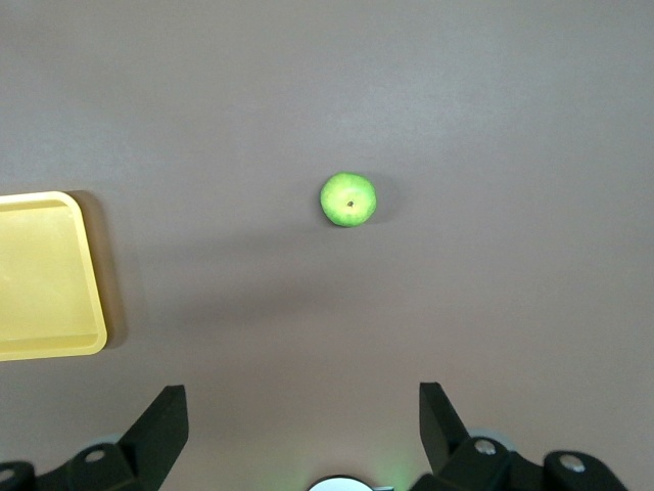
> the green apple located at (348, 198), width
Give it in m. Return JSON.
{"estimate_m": 0.076}
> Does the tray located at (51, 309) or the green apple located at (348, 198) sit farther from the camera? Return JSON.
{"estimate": "tray"}
